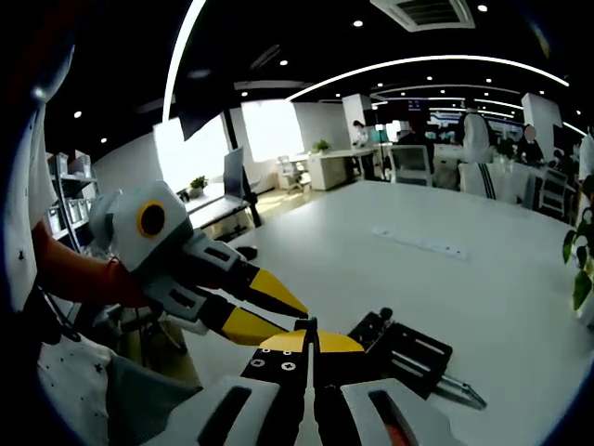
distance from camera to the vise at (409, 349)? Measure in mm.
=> 211 mm.
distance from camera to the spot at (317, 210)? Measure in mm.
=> 863 mm.
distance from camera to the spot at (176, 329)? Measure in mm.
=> 1244 mm.
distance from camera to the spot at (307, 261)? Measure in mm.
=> 524 mm.
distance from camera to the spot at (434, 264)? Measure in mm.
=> 392 mm.
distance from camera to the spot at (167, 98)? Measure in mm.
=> 1975 mm.
